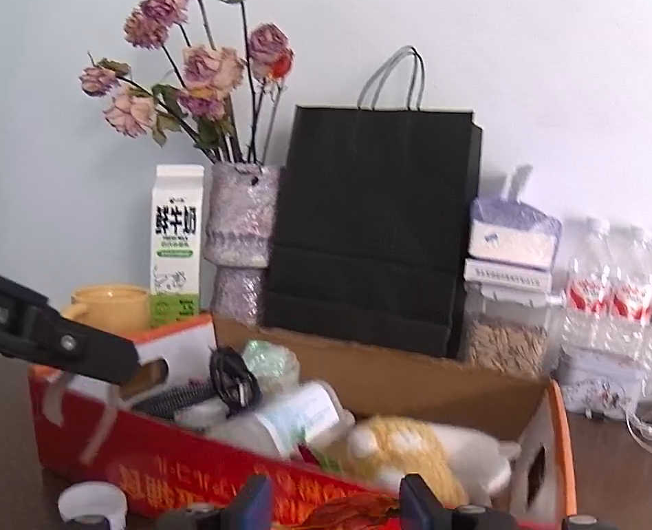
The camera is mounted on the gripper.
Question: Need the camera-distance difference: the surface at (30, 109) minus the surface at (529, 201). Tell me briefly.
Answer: By about 427mm.

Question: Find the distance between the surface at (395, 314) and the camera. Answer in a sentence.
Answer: I'd estimate 629mm.

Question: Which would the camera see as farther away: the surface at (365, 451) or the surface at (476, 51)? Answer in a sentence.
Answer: The surface at (476, 51) sits farther back.

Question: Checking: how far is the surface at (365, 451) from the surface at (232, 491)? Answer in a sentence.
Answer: That's roughly 86mm.

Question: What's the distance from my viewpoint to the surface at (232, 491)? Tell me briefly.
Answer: Estimated at 230mm.

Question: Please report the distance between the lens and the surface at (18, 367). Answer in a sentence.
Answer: Its depth is about 492mm.

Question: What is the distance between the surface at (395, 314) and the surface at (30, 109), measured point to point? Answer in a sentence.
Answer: They're about 1050mm apart.

